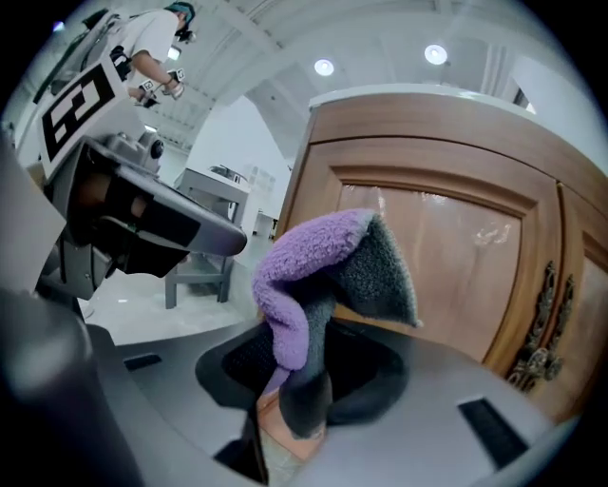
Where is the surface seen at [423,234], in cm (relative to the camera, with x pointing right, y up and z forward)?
(9.3, 0.9, 9.3)

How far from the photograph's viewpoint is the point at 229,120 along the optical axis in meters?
2.324

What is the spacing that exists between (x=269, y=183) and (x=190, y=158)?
235.6 cm

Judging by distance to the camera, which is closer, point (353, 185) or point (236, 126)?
point (353, 185)

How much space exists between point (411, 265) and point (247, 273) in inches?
33.02

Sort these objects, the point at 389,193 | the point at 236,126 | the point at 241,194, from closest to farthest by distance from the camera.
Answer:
the point at 389,193 < the point at 241,194 < the point at 236,126

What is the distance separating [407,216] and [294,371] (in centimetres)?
13.8

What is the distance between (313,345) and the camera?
77 millimetres

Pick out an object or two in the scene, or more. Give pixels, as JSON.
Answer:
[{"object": "cloth", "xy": [308, 271]}, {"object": "door panel", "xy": [446, 237]}]

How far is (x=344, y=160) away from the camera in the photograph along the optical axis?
12.9 centimetres

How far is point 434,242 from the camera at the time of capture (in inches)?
3.43

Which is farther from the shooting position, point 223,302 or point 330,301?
point 223,302

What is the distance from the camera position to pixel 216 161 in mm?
2412

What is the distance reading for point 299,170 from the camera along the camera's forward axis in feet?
0.510

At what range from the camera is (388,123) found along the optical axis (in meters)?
0.103

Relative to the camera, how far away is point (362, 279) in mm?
74

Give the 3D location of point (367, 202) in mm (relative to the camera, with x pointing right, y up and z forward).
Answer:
(58, 40, 120)

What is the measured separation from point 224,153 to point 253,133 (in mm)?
1139
